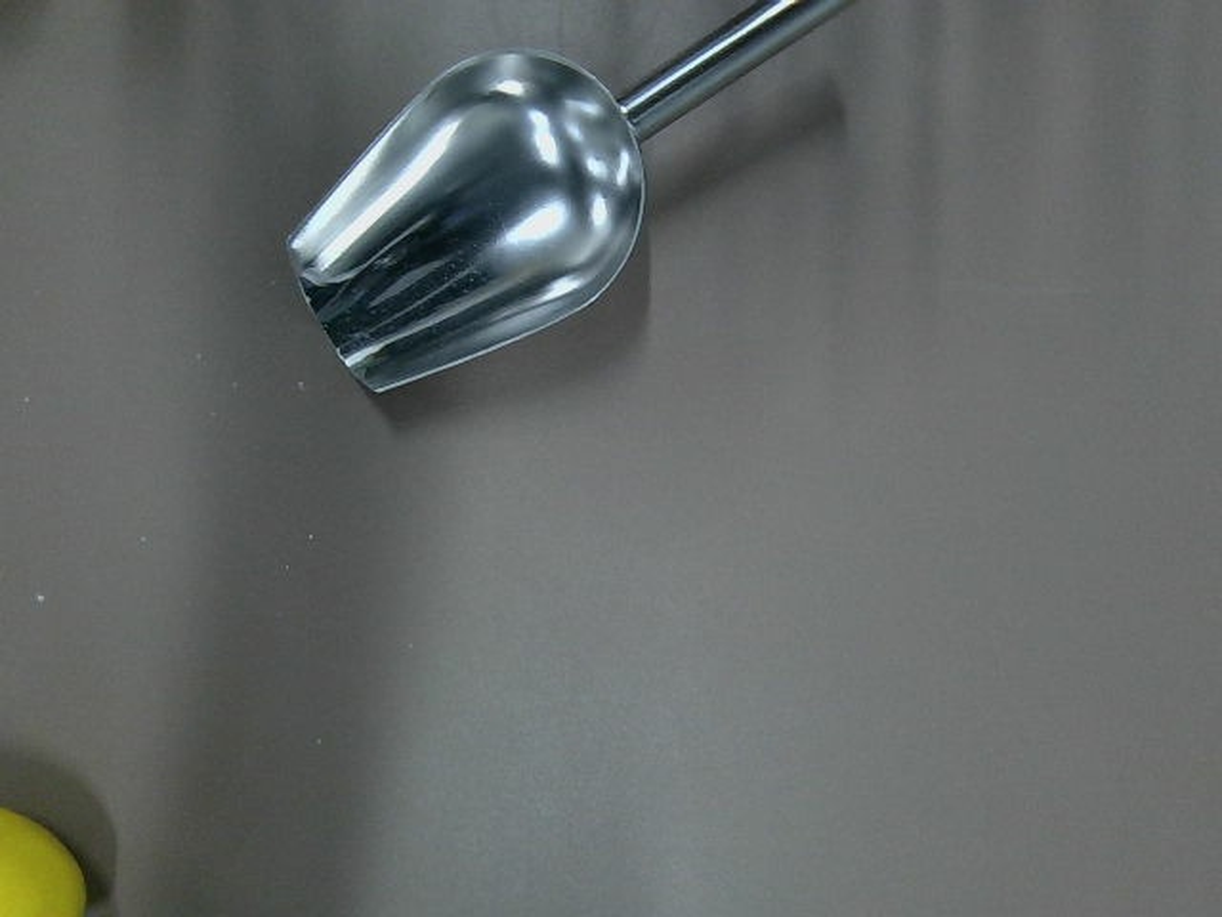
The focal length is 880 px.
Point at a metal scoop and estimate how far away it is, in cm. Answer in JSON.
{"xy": [485, 218], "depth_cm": 33.1}
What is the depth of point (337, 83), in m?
0.361
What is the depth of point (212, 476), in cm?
37.0
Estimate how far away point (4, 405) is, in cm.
36.9
